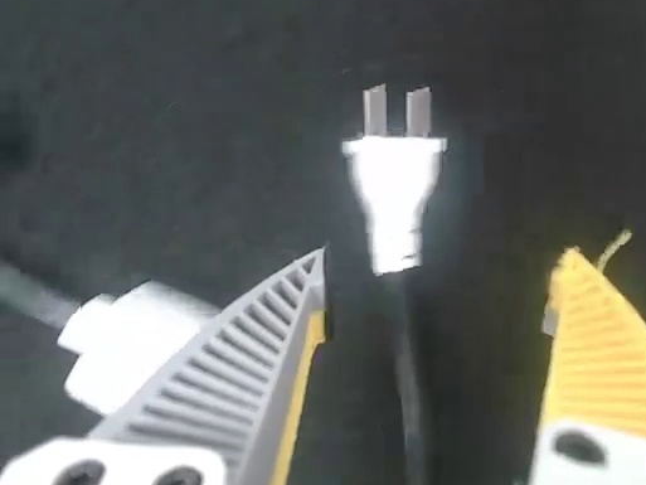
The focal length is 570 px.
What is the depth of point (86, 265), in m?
0.168
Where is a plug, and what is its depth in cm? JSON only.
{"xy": [393, 168], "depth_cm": 17.8}
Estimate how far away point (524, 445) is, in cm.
20.2
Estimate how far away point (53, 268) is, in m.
0.166
